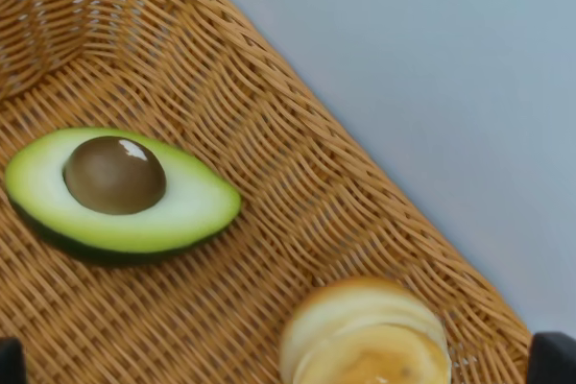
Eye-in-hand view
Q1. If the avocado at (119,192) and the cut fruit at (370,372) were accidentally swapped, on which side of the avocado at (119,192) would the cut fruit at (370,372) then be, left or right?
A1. left

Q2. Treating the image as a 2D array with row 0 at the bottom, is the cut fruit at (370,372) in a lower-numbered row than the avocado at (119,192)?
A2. yes

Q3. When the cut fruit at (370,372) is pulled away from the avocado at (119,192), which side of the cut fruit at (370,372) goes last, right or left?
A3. left

